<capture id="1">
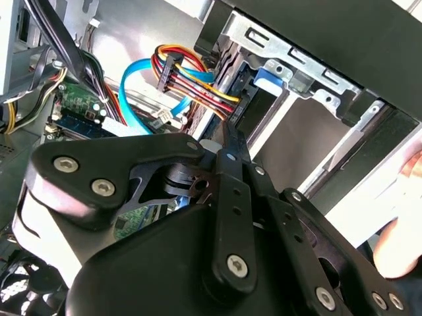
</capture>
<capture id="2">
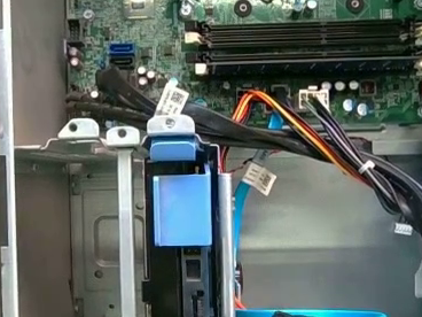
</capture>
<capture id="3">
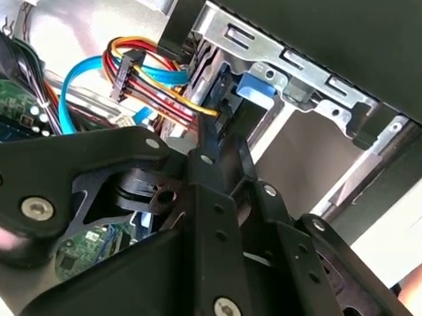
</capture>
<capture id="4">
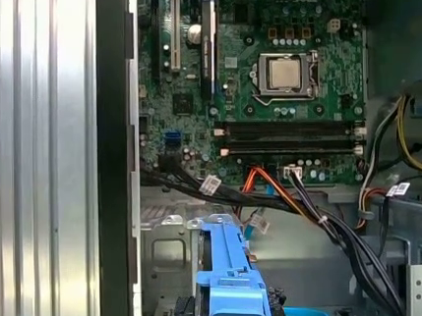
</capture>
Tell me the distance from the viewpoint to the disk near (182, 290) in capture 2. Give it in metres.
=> I'd say 0.171 m.
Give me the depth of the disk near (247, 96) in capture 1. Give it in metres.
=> It's 0.155 m away.
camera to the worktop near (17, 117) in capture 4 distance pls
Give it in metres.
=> Roughly 0.421 m from the viewpoint.
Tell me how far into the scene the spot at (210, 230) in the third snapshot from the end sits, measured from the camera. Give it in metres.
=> About 0.168 m from the camera.
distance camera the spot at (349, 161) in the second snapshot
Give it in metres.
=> 0.257 m.
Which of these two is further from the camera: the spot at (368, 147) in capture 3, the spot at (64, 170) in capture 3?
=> The spot at (368, 147) in capture 3.
